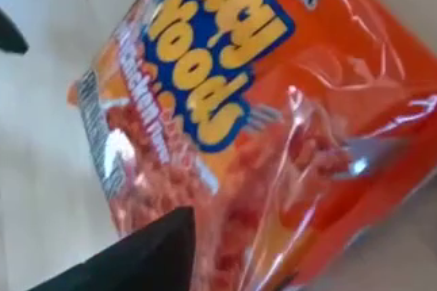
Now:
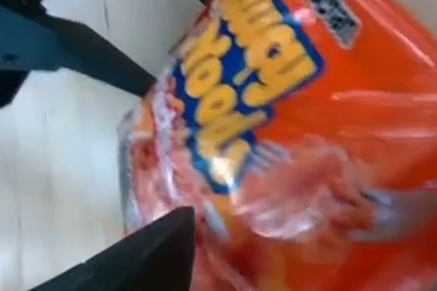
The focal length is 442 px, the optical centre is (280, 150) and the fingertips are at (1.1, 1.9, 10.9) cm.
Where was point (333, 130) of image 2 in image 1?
[310, 88]
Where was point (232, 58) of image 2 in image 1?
[202, 23]
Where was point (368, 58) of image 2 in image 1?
[331, 18]
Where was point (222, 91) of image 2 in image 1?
[197, 54]
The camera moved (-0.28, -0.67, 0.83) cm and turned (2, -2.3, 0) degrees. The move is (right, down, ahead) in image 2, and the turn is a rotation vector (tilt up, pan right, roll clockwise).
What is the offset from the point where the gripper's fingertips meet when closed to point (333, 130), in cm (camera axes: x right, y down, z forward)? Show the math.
Same point in image 1: (310, 88)
Lens distortion: small
Corrected for the turn = (310, 88) rotated by (-2, 2.3, 0) degrees = (328, 103)
Shift in y = 103 - 130 = -27 px
Pixels from centre = 103 - 150 = -47 px
Depth = (focal length · move down - pixels from centre · move ahead) / shift = (442 · (-0.67) - (-47) · 0.83) / (-27) = (-296.14 - (-39.01)) / (-27) = -257.13 / (-27) = 9.5 cm
Right of the camera = (x - centre x) · depth / focal length = (333 - 280) · 9.5 / 442 = 1.1 cm
Down from the camera = (y - centre y) · depth / focal length = (130 - 150) · 9.5 / 442 = -0.4 cm
Offset = (right, down, depth) - fingertips = (1.1, -0.4, 9.5) - (1.1, 1.9, 10.9) = (0.0, -2.3, -1.4) cm
Between the fingers? no
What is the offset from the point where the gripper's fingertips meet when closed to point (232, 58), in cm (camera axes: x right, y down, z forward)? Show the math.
Same point in image 1: (202, 23)
Lens distortion: small
Corrected for the turn = (202, 23) rotated by (-2, 2.3, 0) degrees = (221, 40)
Shift in y = 40 - 58 = -18 px
Pixels from centre = 40 - 150 = -110 px
Depth = (focal length · move down - pixels from centre · move ahead) / shift = (442 · (-0.67) - (-110) · 0.83) / (-18) = (-296.14 - (-91.3)) / (-18) = -204.84 / (-18) = 11.4 cm
Right of the camera = (x - centre x) · depth / focal length = (232 - 280) · 11.4 / 442 = -1.2 cm
Down from the camera = (y - centre y) · depth / focal length = (58 - 150) · 11.4 / 442 = -2.4 cm
Offset = (right, down, depth) - fingertips = (-1.2, -2.4, 11.4) - (1.1, 1.9, 10.9) = (-2.3, -4.3, 0.5) cm
Between the fingers? no
